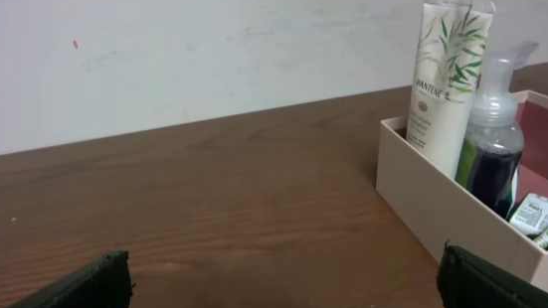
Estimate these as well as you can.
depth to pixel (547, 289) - 19.9 cm
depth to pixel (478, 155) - 27.5 cm
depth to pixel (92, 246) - 35.6 cm
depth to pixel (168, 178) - 45.9 cm
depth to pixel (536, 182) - 36.2 cm
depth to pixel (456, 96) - 24.7 cm
